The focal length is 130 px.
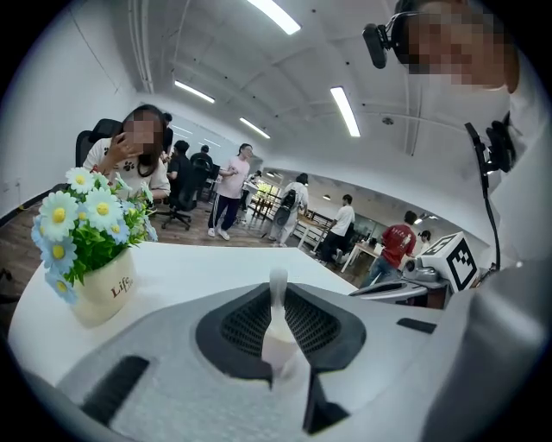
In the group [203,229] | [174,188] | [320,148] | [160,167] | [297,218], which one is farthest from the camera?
[320,148]

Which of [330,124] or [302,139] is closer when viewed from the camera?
[330,124]

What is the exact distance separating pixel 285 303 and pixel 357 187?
4010 mm

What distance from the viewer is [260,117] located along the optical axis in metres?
4.246

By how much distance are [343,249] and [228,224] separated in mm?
2739

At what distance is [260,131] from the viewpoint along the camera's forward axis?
3866 mm

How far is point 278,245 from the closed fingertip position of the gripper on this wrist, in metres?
2.734

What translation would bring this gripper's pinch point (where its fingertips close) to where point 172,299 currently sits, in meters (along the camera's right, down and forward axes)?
(-0.189, 0.084, 0.060)

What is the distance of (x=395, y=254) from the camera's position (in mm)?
1485

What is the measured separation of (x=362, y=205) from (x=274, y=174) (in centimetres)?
366.2

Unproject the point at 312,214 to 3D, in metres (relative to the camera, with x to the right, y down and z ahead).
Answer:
(1.150, -0.196, 4.035)

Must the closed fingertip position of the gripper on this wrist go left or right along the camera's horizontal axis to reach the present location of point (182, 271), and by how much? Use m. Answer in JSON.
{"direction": "left", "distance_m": 0.216}

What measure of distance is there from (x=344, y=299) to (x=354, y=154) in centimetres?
426.1

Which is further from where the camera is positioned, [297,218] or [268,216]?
[268,216]

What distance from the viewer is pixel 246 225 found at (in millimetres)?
3268

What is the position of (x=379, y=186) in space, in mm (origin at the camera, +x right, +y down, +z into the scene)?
(2614, -855, 2733)

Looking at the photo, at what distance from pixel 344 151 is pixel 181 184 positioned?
408.6cm

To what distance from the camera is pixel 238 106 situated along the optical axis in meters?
3.792

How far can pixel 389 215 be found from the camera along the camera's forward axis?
3.520 m

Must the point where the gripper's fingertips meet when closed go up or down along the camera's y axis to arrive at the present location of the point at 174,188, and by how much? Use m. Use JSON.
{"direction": "up", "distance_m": 0.503}

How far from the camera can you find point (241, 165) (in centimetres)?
189.7

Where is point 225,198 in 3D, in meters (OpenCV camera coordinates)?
(-0.807, -0.346, 1.982)

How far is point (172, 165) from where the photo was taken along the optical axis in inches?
54.93

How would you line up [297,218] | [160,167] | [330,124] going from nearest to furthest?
[160,167], [297,218], [330,124]

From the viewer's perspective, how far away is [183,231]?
5.747ft

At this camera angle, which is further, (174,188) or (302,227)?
(302,227)

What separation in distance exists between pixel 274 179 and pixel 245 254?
17.158 feet
